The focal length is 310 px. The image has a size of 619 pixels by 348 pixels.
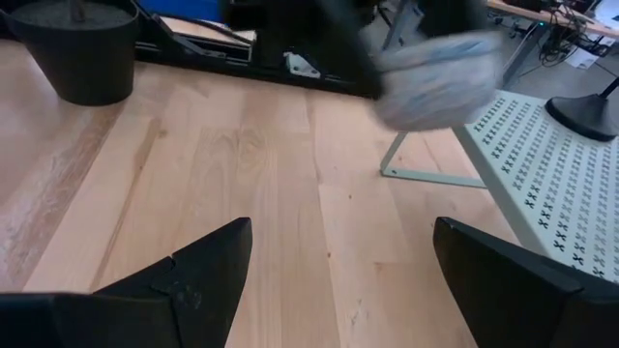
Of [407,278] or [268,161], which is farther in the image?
[268,161]

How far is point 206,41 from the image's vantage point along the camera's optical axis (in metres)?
0.500

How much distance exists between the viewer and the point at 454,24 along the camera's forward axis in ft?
0.585

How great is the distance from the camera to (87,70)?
331mm

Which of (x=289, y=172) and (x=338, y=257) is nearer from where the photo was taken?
(x=338, y=257)

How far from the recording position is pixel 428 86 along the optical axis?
0.143 metres

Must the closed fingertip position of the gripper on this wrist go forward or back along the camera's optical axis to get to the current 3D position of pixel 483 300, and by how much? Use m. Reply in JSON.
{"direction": "back", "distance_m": 0.029}

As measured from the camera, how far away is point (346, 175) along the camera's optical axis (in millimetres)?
389

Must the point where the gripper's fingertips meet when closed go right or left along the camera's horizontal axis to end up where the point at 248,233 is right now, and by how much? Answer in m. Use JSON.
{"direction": "left", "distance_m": 0.031}

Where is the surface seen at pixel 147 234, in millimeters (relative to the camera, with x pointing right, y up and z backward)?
(-145, -52, -275)

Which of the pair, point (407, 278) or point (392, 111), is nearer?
point (392, 111)

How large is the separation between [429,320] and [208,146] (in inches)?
11.65

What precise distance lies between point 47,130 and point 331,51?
0.340 m

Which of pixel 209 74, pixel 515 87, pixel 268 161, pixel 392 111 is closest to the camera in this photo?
pixel 392 111

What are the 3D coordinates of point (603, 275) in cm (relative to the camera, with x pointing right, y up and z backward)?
(16.6, -5.7, -17.6)

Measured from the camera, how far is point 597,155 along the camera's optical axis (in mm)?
281

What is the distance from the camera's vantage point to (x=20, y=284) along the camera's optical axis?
0.742ft

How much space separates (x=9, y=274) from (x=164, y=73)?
31.3 centimetres

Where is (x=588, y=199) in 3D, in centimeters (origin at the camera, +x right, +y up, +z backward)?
(20.5, -1.8, -22.9)

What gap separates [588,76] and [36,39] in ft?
16.033

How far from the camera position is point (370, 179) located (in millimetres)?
394

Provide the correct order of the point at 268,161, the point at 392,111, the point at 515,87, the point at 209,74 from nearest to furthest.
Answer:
the point at 392,111 → the point at 268,161 → the point at 209,74 → the point at 515,87

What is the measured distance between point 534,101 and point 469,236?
0.333 m

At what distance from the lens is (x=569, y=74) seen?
11.406 feet

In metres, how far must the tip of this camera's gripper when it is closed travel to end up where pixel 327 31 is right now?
0.098

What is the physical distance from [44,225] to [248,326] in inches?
7.54

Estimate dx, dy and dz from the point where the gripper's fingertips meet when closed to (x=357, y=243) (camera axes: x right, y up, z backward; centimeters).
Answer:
(3.7, -5.1, -21.3)
